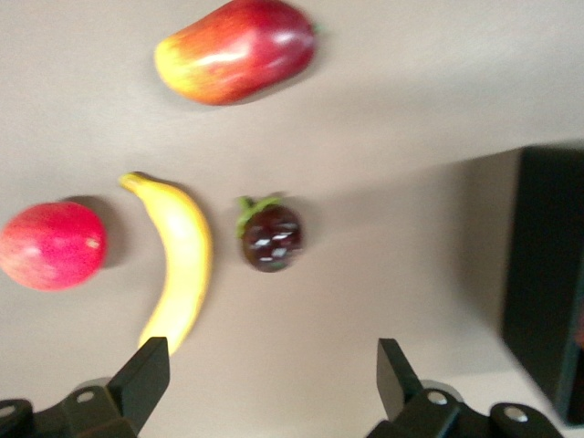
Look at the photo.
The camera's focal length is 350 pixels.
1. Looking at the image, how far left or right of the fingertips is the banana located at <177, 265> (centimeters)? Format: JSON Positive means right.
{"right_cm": -9.6}
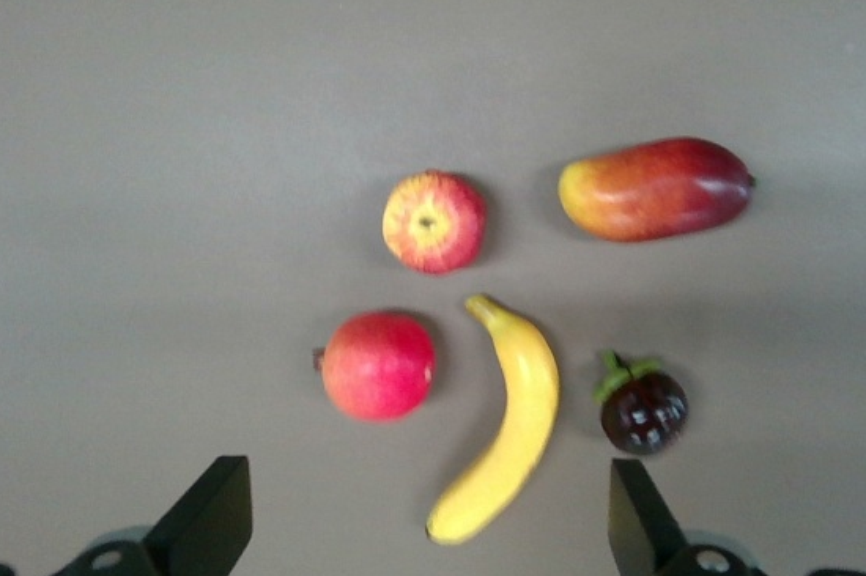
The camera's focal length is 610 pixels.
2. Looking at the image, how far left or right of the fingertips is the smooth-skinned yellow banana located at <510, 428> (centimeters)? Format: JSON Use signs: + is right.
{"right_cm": 4.0}
